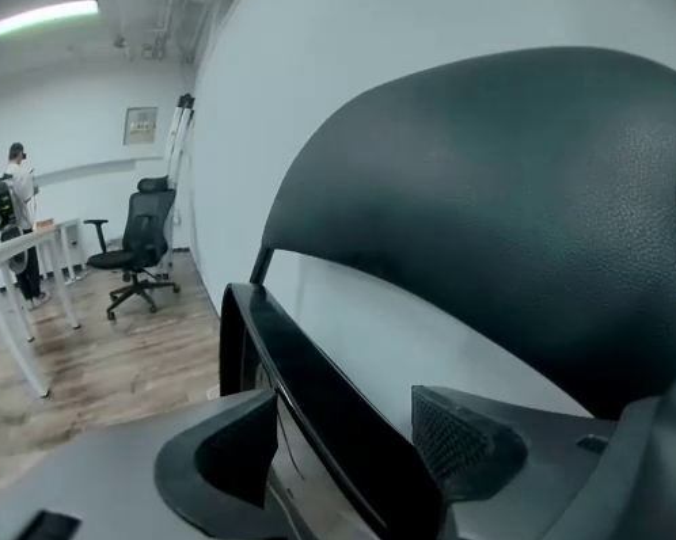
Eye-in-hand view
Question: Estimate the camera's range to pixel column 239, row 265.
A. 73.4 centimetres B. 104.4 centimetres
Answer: A.

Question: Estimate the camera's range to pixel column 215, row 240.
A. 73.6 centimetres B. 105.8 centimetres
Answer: B.

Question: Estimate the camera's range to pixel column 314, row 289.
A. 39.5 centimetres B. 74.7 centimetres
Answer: A.

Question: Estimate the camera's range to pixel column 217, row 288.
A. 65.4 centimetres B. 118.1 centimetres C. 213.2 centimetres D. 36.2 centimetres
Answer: B.

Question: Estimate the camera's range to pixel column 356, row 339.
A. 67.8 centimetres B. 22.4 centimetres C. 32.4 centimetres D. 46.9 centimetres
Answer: C.

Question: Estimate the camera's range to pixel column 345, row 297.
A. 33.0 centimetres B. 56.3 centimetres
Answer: A.

